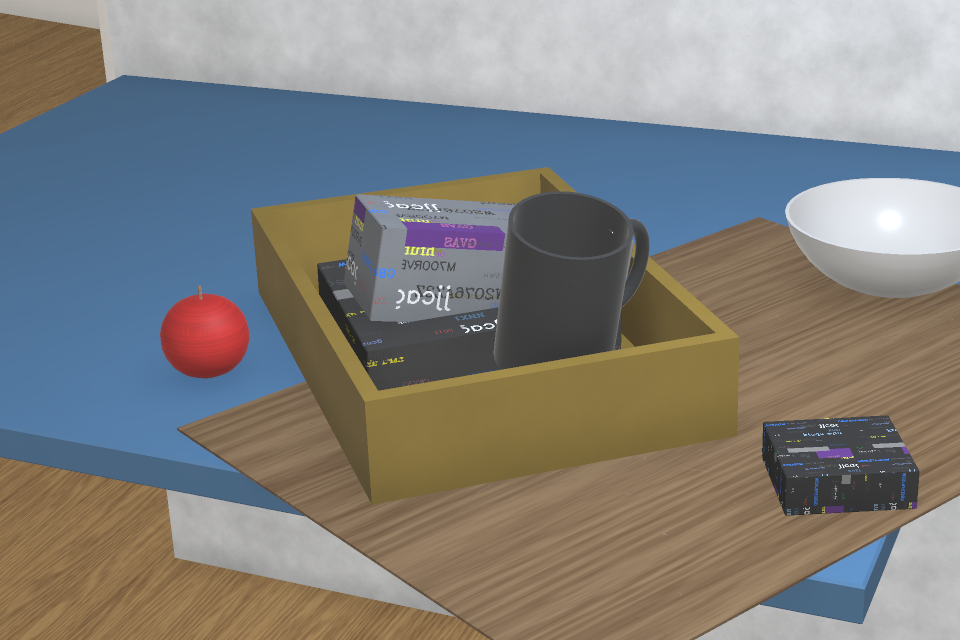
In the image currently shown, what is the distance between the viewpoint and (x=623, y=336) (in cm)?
136.2

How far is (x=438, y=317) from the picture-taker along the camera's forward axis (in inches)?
49.92

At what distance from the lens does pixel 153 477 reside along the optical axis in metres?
1.23

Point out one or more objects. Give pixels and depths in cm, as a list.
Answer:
- mug [565,288]: 114.1 cm

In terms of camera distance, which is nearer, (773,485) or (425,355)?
(773,485)

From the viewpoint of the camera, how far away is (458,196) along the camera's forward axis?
1.49 m

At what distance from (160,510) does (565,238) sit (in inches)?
56.58

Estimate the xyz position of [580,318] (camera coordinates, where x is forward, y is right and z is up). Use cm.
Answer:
(115.6, 6.6, 0.1)

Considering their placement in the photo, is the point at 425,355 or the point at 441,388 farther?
the point at 425,355

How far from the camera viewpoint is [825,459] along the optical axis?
1.12m

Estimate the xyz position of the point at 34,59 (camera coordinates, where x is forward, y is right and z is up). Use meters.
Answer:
(4.791, -1.214, 0.710)

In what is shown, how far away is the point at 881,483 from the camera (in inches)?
43.49

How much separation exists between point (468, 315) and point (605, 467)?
166 millimetres

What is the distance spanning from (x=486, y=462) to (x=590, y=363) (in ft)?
0.31

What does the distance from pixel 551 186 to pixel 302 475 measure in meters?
0.41

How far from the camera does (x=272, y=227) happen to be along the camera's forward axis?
4.606 ft

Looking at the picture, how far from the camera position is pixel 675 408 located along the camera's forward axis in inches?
46.76
